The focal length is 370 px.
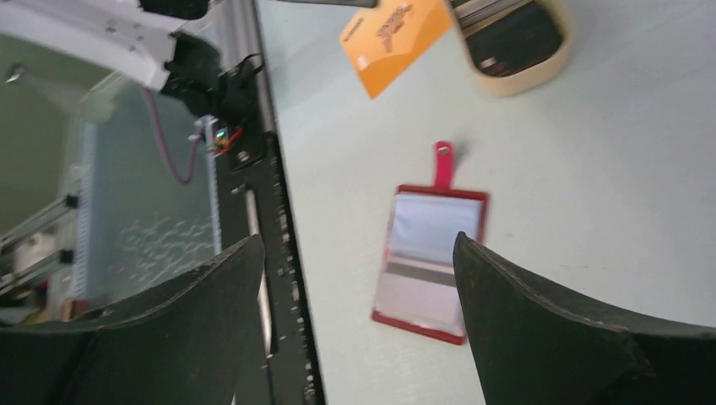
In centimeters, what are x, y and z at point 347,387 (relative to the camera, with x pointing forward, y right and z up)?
(40.2, -1.5, -20.5)

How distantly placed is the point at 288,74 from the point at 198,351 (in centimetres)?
55.3

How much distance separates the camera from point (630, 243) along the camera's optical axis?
0.321 m

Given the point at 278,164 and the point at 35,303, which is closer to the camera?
the point at 278,164

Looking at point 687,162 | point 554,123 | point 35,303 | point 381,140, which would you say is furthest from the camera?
point 35,303

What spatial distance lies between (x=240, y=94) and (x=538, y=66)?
16.37 inches

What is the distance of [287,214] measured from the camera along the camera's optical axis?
0.506m

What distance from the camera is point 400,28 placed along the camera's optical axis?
8.84 inches

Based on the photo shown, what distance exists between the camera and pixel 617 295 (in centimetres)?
31.5

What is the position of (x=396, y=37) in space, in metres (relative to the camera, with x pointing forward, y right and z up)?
(0.229, 0.022, 0.104)

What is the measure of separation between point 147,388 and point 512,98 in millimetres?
424

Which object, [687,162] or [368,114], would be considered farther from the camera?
[368,114]

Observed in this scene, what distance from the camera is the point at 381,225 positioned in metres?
0.436

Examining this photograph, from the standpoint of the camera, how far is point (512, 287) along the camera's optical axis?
0.301ft

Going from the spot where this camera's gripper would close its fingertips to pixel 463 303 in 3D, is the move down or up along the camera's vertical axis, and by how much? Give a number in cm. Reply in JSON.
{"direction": "down", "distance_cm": 2.0}

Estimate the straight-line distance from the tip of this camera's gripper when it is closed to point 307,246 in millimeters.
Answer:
335

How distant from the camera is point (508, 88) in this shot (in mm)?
387

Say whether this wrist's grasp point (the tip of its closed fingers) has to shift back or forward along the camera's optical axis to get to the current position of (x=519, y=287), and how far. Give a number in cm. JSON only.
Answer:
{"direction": "back", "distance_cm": 5.8}

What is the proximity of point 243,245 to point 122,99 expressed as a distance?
85.8 centimetres

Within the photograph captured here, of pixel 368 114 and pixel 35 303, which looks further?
pixel 35 303

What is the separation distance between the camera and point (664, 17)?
0.357 meters

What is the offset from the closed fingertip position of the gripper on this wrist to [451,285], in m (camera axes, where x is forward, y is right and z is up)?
(0.226, 0.095, -0.069)

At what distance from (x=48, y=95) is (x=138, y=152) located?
20.8 centimetres

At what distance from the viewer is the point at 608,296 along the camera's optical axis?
31.8 cm

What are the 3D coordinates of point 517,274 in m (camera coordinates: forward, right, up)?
(0.101, 0.043, -0.020)

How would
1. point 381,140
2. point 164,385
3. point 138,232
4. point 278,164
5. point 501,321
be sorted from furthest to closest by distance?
1. point 138,232
2. point 278,164
3. point 381,140
4. point 501,321
5. point 164,385

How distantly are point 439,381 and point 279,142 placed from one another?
395 mm
